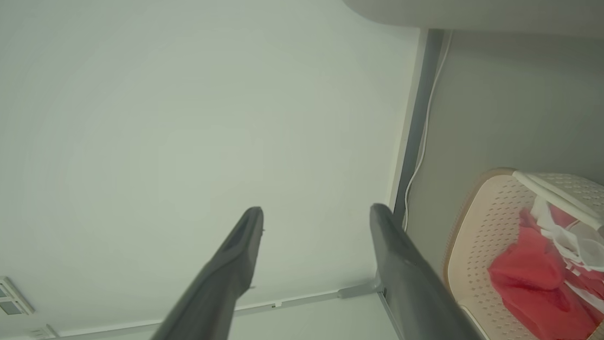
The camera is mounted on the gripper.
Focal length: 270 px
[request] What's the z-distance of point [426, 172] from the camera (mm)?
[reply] 773 millimeters
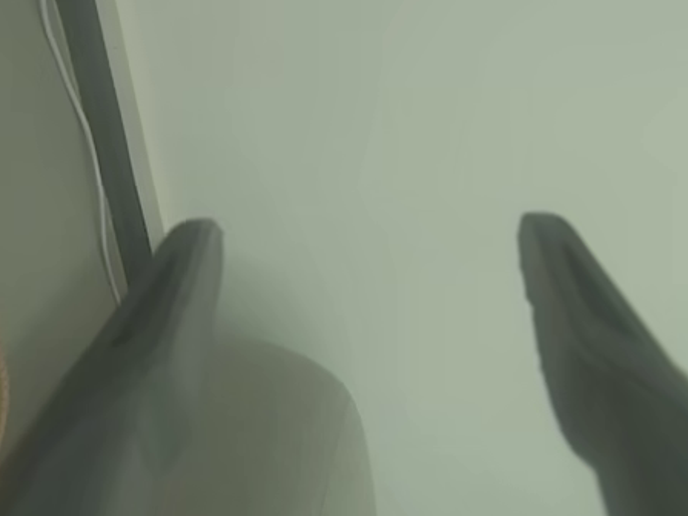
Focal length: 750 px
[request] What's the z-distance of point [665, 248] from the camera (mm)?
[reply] 787 millimeters
